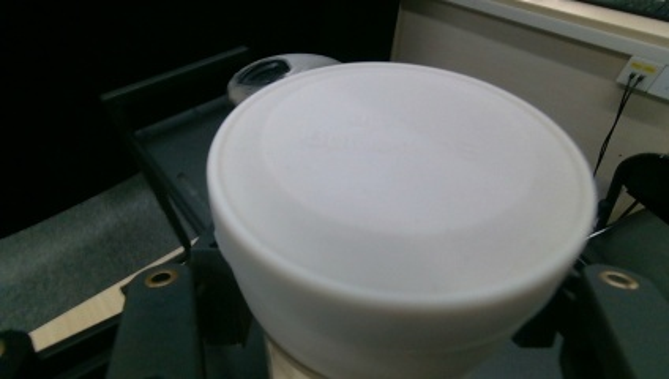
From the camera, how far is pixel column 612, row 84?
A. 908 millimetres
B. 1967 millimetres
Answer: B
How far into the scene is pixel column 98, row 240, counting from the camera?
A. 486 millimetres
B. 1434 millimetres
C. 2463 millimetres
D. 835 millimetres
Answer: B
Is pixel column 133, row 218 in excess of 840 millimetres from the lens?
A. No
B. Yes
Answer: B
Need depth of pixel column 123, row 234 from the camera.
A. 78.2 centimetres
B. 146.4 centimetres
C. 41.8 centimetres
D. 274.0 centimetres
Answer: B
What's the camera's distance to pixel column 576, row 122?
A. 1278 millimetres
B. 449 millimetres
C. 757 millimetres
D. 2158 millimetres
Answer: D
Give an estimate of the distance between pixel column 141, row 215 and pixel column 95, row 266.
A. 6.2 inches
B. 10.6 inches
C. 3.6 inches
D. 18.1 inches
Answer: B
